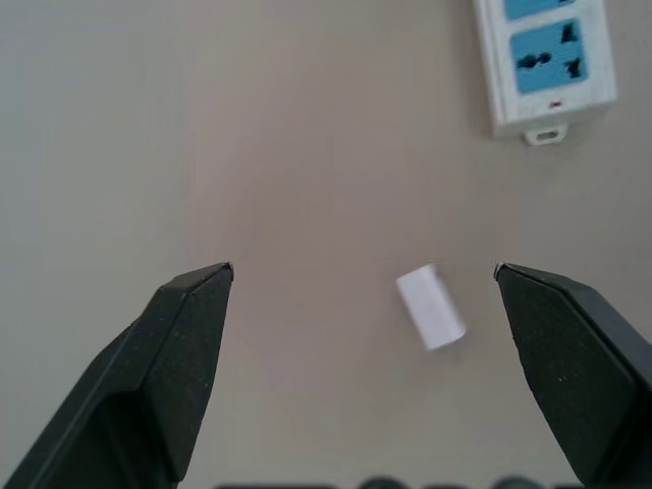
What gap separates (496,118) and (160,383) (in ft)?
0.71

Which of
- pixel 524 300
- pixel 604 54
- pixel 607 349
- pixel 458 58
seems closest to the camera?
pixel 607 349

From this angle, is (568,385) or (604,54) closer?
(568,385)

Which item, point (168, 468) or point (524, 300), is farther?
point (524, 300)

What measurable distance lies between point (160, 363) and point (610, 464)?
0.242 ft

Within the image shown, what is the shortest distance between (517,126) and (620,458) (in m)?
0.20

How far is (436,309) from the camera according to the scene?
23.5 cm

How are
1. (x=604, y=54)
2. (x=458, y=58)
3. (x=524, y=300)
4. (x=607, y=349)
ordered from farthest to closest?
(x=458, y=58) → (x=604, y=54) → (x=524, y=300) → (x=607, y=349)

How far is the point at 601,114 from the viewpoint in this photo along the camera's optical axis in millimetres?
218

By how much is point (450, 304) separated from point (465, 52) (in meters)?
0.16

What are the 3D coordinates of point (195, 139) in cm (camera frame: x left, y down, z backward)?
(10.6, -8.6, -32.5)

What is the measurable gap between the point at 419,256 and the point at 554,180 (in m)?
0.09

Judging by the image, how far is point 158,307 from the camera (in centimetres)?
7.1

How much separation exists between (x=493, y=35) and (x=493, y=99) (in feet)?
0.11

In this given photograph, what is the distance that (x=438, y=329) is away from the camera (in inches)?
9.20

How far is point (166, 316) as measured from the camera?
6.9 cm

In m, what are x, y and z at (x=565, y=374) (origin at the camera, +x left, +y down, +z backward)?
(-0.045, 0.024, -0.075)

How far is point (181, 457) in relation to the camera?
0.07 metres

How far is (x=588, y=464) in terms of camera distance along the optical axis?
0.226 feet

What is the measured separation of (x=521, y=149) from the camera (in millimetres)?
238

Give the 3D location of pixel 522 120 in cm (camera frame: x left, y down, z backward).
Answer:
(-10.4, -6.7, -21.3)

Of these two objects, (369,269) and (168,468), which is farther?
(369,269)

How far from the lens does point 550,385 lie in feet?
0.26
